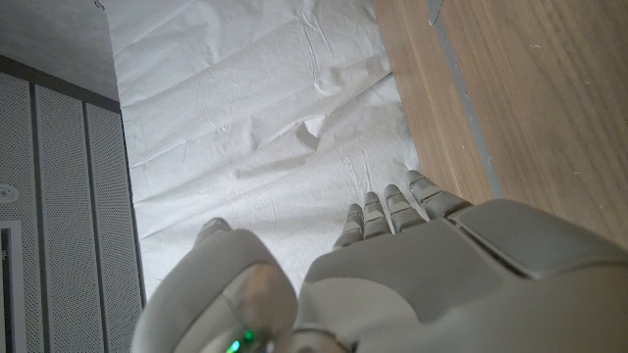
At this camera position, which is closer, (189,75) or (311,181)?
(311,181)

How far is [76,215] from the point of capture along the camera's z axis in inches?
44.02

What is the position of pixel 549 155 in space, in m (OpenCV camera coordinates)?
(0.217, -0.023, 0.198)

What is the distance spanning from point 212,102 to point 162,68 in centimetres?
24.5

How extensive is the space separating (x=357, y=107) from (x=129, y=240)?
4.903 ft

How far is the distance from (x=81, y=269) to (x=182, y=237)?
0.919 meters

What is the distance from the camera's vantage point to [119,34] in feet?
2.598

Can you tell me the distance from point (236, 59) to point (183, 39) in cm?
22.6

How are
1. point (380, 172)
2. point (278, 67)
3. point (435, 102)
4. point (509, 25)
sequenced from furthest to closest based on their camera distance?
point (278, 67) → point (380, 172) → point (435, 102) → point (509, 25)

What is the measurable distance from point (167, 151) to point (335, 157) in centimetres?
53.2

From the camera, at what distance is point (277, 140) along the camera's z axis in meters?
0.589

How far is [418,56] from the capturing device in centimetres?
38.2

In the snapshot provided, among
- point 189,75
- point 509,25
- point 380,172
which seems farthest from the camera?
point 189,75

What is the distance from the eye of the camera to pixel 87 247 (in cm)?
112.8

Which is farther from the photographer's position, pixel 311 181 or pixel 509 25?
pixel 311 181

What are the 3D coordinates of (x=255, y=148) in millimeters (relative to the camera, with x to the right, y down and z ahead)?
(-154, -90, 615)

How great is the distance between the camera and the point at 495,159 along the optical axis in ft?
0.877

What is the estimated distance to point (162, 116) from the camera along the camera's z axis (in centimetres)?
70.4

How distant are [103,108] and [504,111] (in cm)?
194.0

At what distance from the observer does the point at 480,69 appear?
251 mm

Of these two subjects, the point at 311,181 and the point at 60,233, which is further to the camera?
the point at 60,233

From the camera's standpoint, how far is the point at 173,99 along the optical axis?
2.291 feet

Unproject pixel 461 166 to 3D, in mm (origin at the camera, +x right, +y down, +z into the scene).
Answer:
(238, -25, 342)
